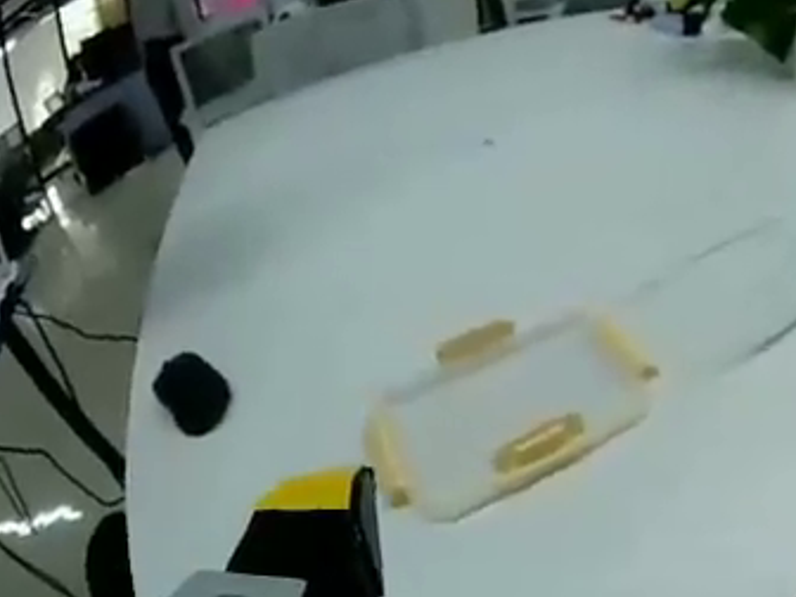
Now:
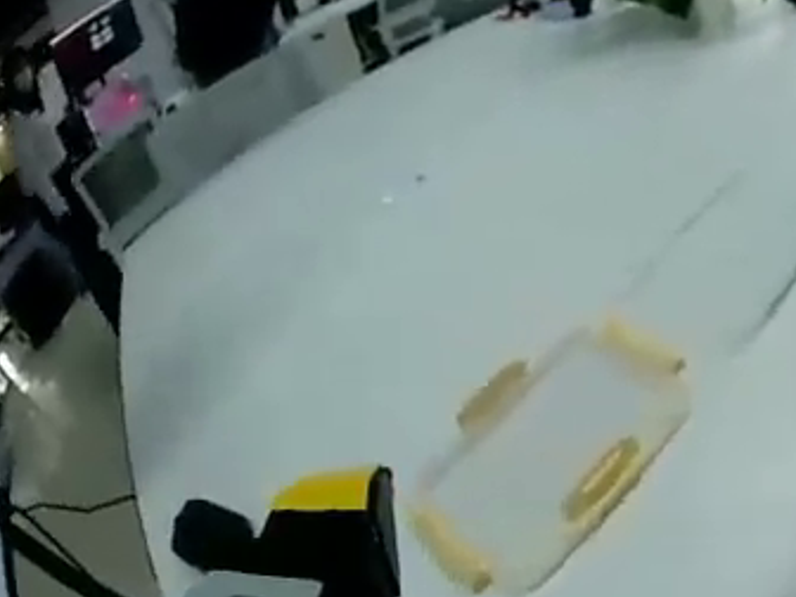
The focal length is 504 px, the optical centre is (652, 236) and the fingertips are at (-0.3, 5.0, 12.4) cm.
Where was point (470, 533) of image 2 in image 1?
[409, 456]
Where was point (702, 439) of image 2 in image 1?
[649, 442]
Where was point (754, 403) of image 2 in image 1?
[709, 427]
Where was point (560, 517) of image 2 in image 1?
[490, 466]
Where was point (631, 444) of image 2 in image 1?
[576, 422]
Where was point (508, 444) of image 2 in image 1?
[474, 393]
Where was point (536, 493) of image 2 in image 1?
[477, 442]
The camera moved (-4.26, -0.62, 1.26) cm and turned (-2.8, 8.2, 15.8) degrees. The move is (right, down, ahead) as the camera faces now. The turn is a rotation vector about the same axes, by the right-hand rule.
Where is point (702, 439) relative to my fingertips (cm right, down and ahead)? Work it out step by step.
Match in image 1: (649, 442)
Lens distortion: small
Corrected for the turn = (649, 442) rotated by (2.8, -8.2, -15.8) degrees = (630, 418)
Parallax in x = 630 - 702 = -72 px
Pixels from centre = 630 - 652 = -22 px
Depth = (focal length × move right - pixels from centre × move ahead) / parallax = (504 × (-4.26) - (-22) × 1.26) / (-72) = (-2147.04 - (-27.72)) / (-72) = -2119.32 / (-72) = 29.4 cm
Right of the camera ≈ 3.1 cm
Down from the camera ≈ 12.6 cm
Offset = (right, down, depth) - fingertips = (3.1, 12.6, 29.4) - (-0.3, 5.0, 12.4) = (3.4, 7.6, 17.0) cm
Between the fingers? no
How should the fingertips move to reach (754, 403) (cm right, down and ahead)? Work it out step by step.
Match in image 1: (709, 427)
Lens distortion: small
Corrected for the turn = (709, 427) rotated by (2.8, -8.2, -15.8) degrees = (682, 385)
Parallax in x = 682 - 754 = -72 px
Pixels from centre = 682 - 652 = 30 px
Depth = (focal length × move right - pixels from centre × move ahead) / parallax = (504 × (-4.26) - 30 × 1.26) / (-72) = (-2147.04 - 37.8) / (-72) = -2184.84 / (-72) = 30.3 cm
Right of the camera ≈ 6.5 cm
Down from the camera ≈ 10.7 cm
Offset = (right, down, depth) - fingertips = (6.5, 10.7, 30.3) - (-0.3, 5.0, 12.4) = (6.8, 5.7, 17.9) cm
Between the fingers? no
